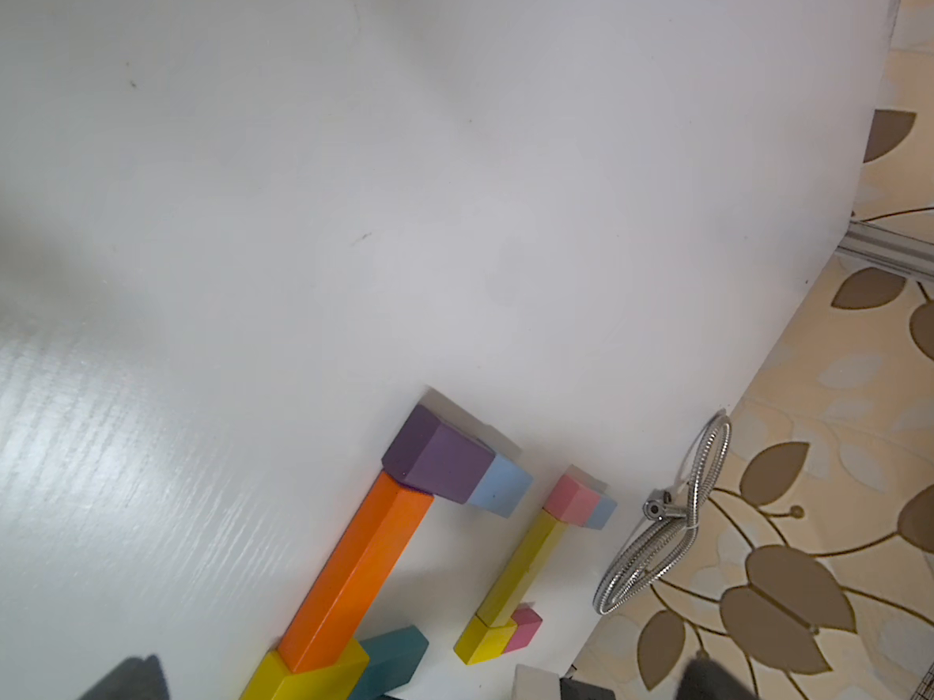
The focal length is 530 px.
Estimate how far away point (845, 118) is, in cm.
46.8
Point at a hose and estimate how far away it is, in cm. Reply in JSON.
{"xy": [637, 568], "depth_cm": 61.7}
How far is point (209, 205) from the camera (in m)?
0.129
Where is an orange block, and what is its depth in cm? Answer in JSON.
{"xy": [394, 508], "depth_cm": 22.5}
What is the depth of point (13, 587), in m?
0.139
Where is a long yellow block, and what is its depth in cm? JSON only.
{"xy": [536, 544], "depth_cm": 38.1}
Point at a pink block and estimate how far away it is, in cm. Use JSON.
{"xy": [526, 630], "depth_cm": 45.5}
